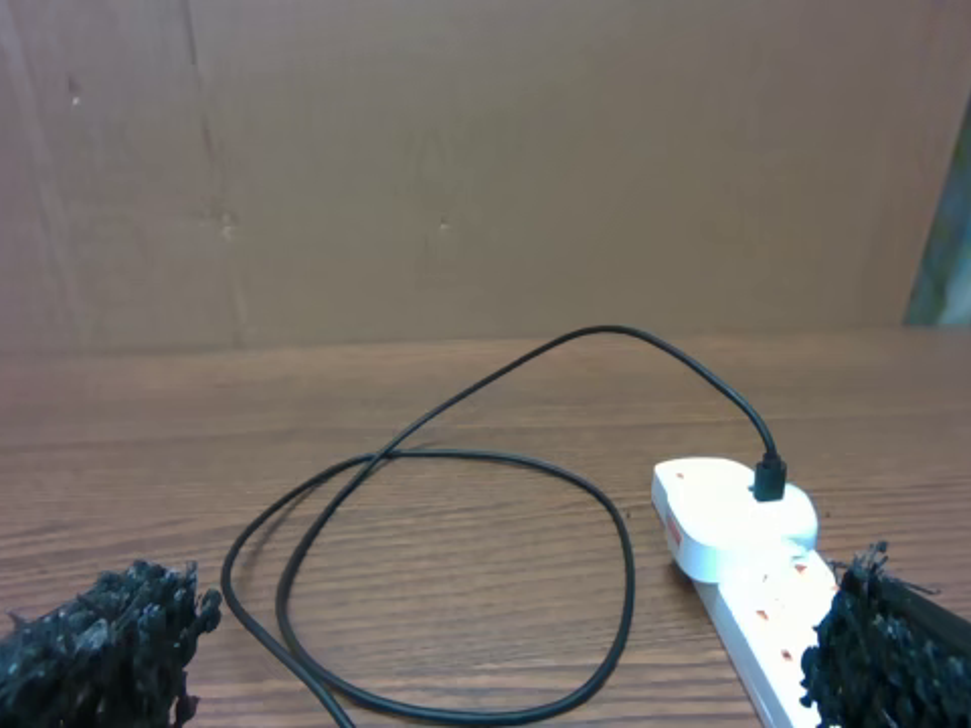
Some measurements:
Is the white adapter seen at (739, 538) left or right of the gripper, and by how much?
10 cm to the right
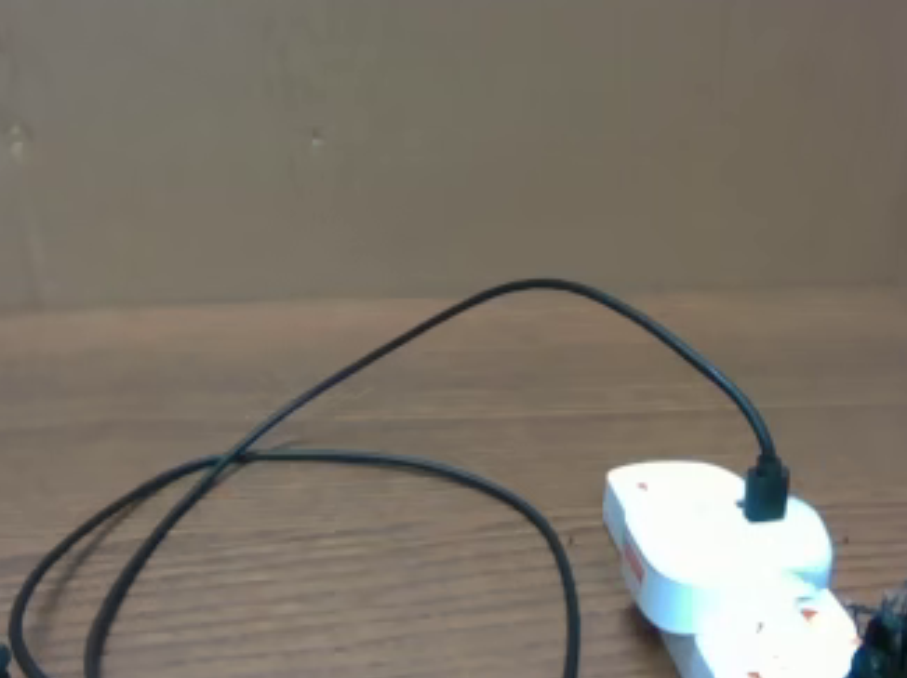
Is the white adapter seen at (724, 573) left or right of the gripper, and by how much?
10 cm to the right
